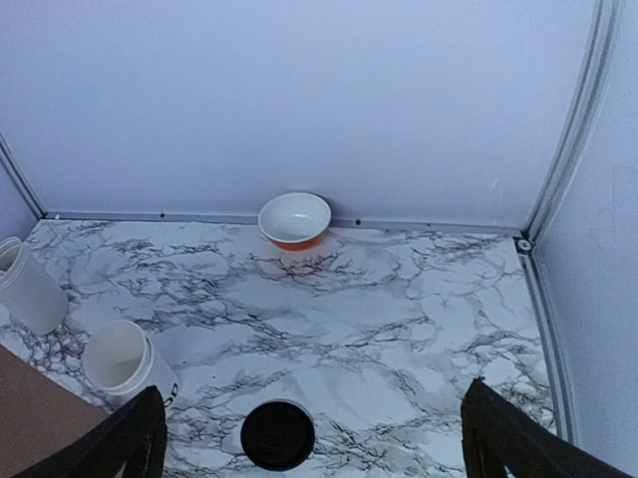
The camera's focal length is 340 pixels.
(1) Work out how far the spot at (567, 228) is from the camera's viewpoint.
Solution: 46.4 centimeters
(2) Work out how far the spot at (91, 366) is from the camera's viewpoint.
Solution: 31.5 centimeters
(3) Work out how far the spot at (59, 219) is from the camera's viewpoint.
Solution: 71.4 centimeters
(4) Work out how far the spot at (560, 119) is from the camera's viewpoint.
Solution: 41.6 centimeters
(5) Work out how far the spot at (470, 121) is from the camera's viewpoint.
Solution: 45.7 centimeters
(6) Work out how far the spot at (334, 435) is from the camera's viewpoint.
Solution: 36.4 centimeters
